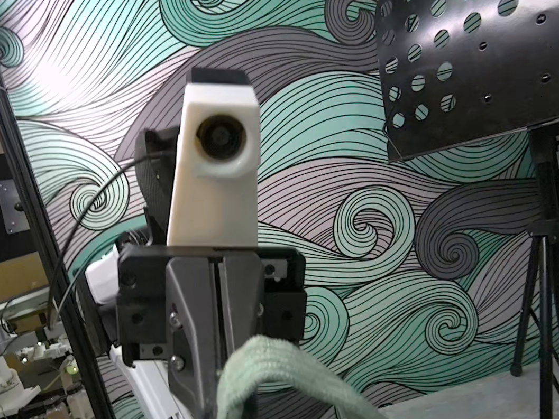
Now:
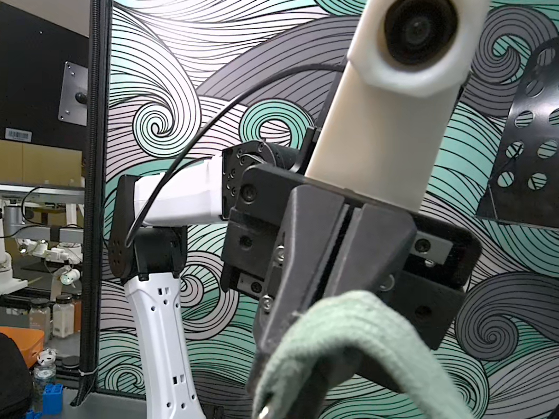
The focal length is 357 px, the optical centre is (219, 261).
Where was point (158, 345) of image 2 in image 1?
[148, 396]
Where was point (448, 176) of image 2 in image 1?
[356, 135]
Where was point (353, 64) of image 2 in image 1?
moved
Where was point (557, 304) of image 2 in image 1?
[497, 202]
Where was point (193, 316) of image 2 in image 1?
hidden
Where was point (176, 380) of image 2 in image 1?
out of view
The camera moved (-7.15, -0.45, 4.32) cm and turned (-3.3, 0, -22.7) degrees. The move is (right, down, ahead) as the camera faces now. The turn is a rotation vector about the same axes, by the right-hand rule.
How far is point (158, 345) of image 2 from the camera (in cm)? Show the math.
In image 1: (148, 396)
Lens distortion: small, but non-square pixels can throw off triangulation
Estimated depth ≈ 43.3 cm
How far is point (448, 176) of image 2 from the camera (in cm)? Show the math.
In image 1: (356, 135)
Lens distortion: small, but non-square pixels can throw off triangulation
Estimated depth ≈ 66.0 cm
